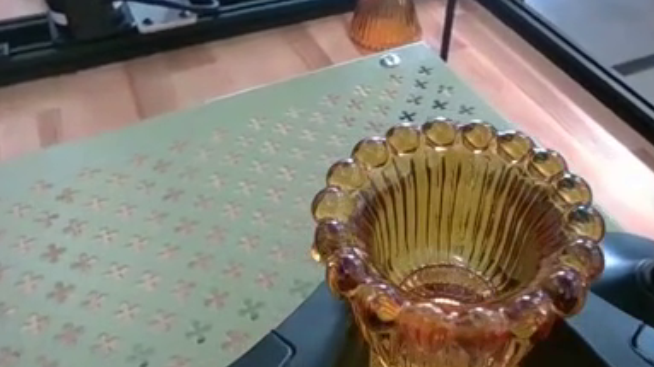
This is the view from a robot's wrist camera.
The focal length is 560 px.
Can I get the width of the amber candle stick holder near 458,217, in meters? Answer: approximately 0.040 m
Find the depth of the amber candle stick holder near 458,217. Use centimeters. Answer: approximately 9.7 cm
